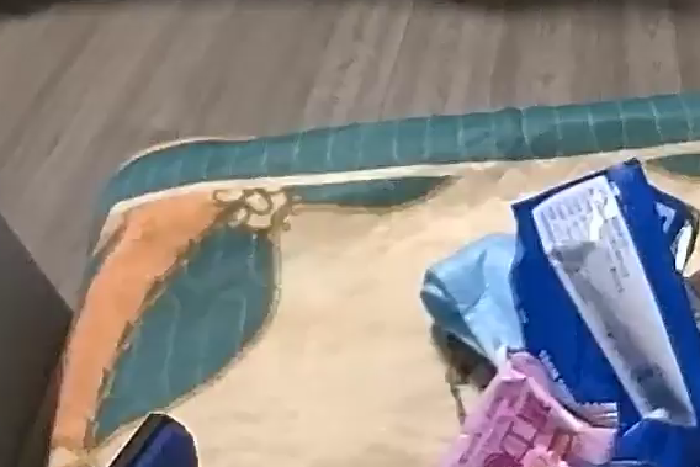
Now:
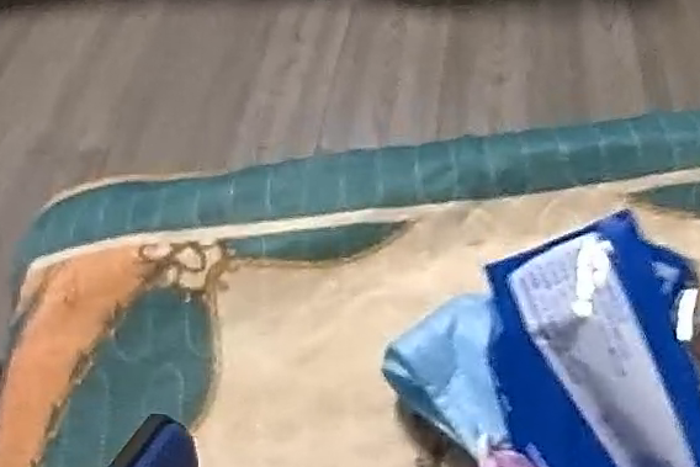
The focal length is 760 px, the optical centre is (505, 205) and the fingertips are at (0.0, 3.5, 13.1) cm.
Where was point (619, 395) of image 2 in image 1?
[619, 310]
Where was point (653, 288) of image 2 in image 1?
[656, 226]
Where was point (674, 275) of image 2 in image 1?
[673, 215]
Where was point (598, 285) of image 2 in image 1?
[606, 218]
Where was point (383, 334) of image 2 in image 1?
[424, 265]
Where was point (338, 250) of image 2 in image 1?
[389, 199]
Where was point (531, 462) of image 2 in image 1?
[542, 364]
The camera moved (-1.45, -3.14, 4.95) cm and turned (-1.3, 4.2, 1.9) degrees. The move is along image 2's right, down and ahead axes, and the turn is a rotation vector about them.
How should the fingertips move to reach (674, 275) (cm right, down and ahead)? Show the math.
Match in image 1: (673, 215)
Lens distortion: small
Corrected for the turn = (673, 215) rotated by (1.3, -4.2, -1.9) degrees = (615, 193)
Parallax in y = 193 - 275 = -82 px
Pixels from centre = 193 - 205 = -12 px
Depth = (focal length * move down - pixels from centre * move ahead) / parallax = (760 * (-3.14) - (-12) * 4.95) / (-82) = (-2386.4 - (-59.4)) / (-82) = -2327 / (-82) = 28.4 cm
Right of the camera ≈ 6.5 cm
Down from the camera ≈ 2.7 cm
Offset = (right, down, depth) - fingertips = (6.5, 2.7, 28.4) - (0.0, 3.5, 13.1) = (6.5, -0.8, 15.3) cm
Would closing now pinch that exact spot? no
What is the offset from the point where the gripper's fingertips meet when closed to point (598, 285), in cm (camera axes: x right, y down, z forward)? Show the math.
Match in image 1: (606, 218)
Lens distortion: small
Corrected for the turn = (606, 218) rotated by (1.3, -4.2, -1.9) degrees = (550, 198)
Parallax in y = 198 - 285 = -87 px
Pixels from centre = 198 - 205 = -7 px
Depth = (focal length * move down - pixels from centre * move ahead) / parallax = (760 * (-3.14) - (-7) * 4.95) / (-87) = (-2386.4 - (-34.65)) / (-87) = -2351.75 / (-87) = 27.0 cm
Right of the camera = (x - centre x) * depth / focal length = (598 - 505) * 27.0 / 760 = 3.3 cm
Down from the camera = (y - centre y) * depth / focal length = (285 - 205) * 27.0 / 760 = 2.8 cm
Offset = (right, down, depth) - fingertips = (3.3, 2.8, 27.0) - (0.0, 3.5, 13.1) = (3.3, -0.7, 13.9) cm
Would closing now pinch that exact spot? no
